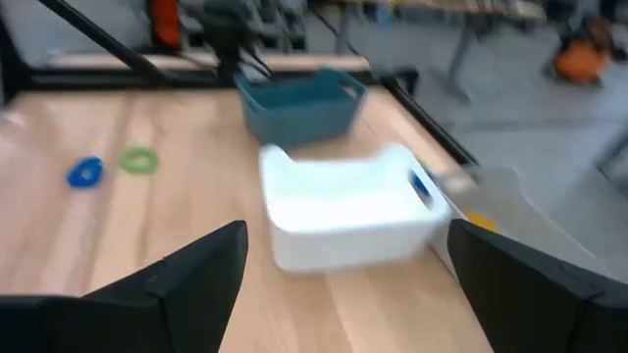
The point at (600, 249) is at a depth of 156.8 cm.
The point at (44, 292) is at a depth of 30.4 cm.
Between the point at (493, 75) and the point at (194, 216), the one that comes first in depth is the point at (194, 216).
